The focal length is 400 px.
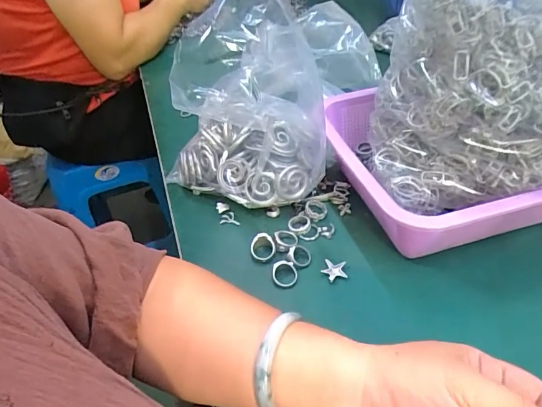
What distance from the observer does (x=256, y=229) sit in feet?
1.391

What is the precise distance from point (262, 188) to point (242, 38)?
0.496 ft

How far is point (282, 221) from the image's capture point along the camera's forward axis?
431 mm

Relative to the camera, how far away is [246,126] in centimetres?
43.1

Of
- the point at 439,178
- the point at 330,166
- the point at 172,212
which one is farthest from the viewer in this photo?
the point at 330,166

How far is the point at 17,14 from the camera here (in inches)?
27.95

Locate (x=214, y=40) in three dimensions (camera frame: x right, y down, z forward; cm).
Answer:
(-4.7, -13.7, 33.9)

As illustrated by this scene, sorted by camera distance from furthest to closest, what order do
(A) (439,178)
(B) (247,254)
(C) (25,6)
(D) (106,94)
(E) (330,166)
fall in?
1. (D) (106,94)
2. (C) (25,6)
3. (E) (330,166)
4. (B) (247,254)
5. (A) (439,178)

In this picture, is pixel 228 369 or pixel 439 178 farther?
pixel 439 178

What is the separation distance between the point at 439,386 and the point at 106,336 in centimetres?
19.6

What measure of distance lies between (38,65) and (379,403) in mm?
852

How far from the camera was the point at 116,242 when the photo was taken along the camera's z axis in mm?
278

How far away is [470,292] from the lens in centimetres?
35.6

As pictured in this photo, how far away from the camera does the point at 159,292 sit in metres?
0.296

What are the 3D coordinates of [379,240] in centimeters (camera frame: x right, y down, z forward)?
(10.8, 3.7, 40.4)

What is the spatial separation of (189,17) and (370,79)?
0.451 m

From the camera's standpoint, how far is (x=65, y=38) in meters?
0.738

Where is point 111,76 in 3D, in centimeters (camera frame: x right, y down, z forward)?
(-29.5, -23.5, 74.6)

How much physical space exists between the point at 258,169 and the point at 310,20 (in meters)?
0.338

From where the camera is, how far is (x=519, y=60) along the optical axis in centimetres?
28.3

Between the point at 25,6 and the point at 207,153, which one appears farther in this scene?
the point at 25,6

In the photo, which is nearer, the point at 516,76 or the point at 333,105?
the point at 516,76

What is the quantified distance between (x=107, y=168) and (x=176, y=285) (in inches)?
30.73
